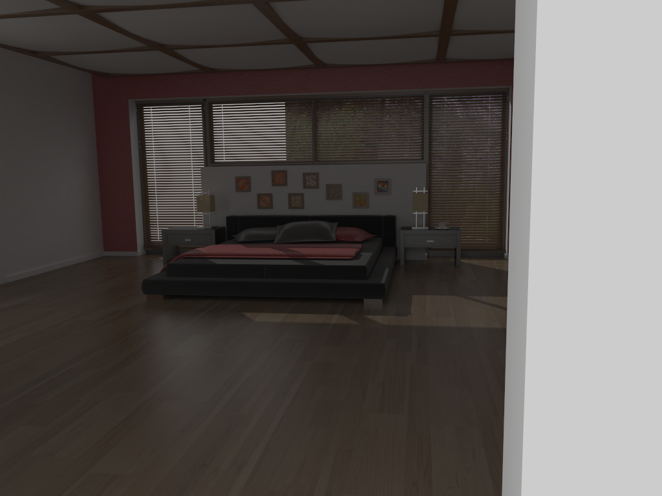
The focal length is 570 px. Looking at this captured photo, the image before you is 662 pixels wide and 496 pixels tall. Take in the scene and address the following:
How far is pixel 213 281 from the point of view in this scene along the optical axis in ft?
16.6

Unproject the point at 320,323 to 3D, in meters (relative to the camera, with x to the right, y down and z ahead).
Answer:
(-0.08, 0.57, 4.28)

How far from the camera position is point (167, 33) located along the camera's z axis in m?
4.95

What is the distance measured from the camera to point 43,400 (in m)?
2.92

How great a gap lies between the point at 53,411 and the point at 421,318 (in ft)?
8.60

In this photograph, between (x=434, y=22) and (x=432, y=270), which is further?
(x=432, y=270)

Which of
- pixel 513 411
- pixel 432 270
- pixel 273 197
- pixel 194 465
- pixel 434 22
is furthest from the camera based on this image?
pixel 273 197

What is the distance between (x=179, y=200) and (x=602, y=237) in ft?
24.6

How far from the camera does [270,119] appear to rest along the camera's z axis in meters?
7.58

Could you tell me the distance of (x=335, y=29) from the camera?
4.90 metres

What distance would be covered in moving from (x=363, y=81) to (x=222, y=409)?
526cm

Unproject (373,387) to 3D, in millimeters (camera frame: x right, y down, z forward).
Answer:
(223, 736, 3014)

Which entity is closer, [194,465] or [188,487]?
[188,487]

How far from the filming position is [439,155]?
7.25m

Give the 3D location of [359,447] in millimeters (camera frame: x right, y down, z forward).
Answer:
(119, 826, 2374)

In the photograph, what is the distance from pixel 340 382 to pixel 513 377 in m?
2.18

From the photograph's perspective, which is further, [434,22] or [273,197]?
[273,197]

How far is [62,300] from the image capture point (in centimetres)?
519

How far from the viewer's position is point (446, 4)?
14.1 ft

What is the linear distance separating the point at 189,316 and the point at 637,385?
4.04 meters

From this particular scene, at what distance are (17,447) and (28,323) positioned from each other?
2244 millimetres

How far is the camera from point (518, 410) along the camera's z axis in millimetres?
946

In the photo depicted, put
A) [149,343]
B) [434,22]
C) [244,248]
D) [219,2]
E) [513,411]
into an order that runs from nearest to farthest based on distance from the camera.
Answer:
[513,411]
[149,343]
[219,2]
[434,22]
[244,248]
